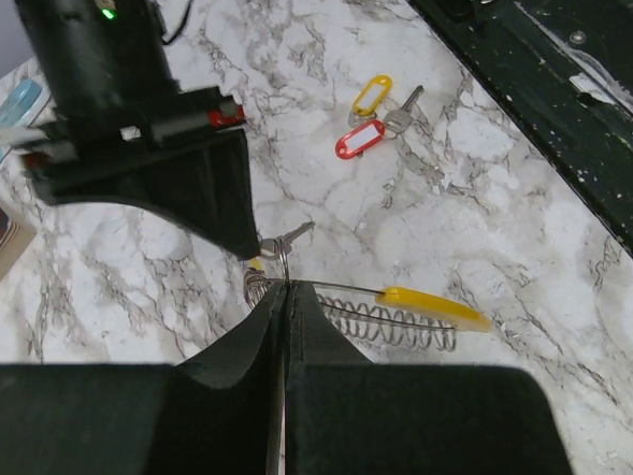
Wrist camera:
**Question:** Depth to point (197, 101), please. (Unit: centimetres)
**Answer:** 19.5 cm

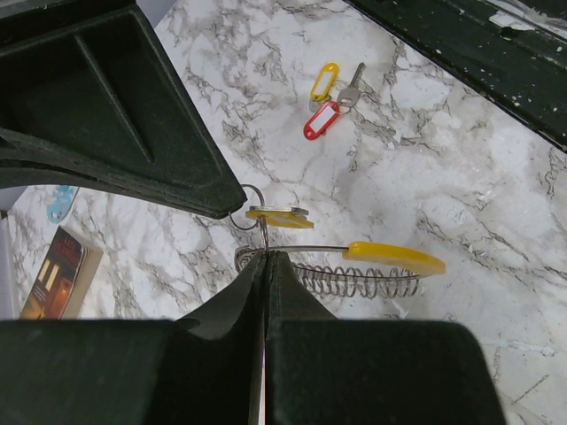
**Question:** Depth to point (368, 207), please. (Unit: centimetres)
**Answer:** 33.1 cm

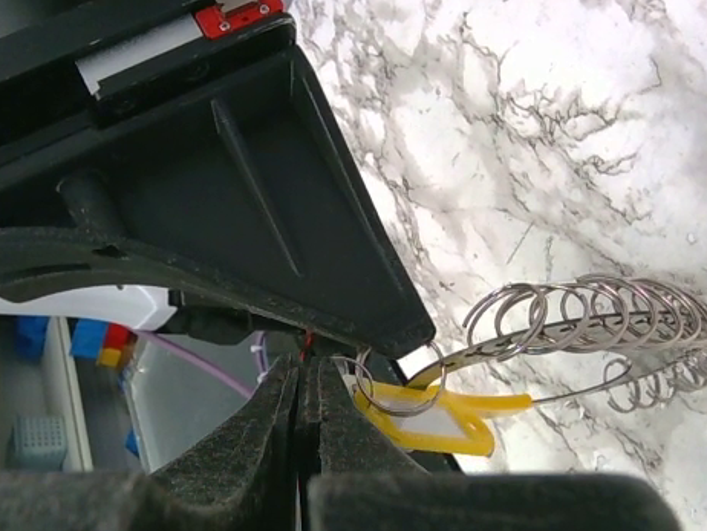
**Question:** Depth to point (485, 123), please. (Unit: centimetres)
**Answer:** 39.9 cm

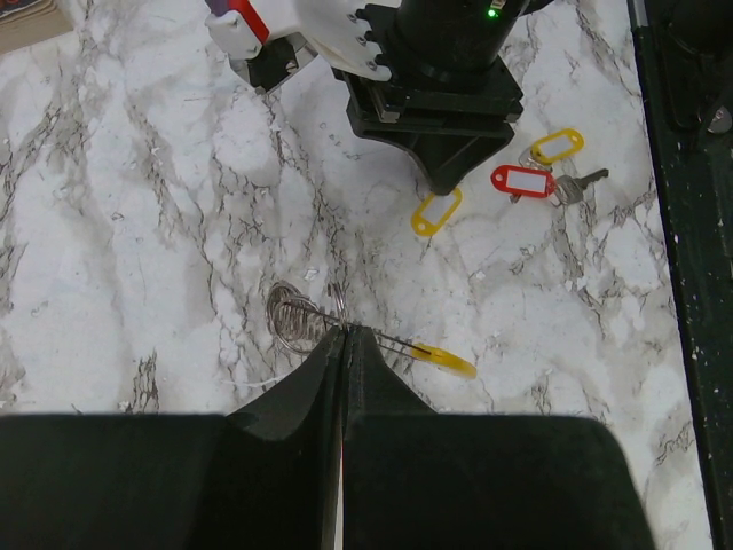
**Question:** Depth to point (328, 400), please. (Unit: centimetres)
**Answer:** 8.5 cm

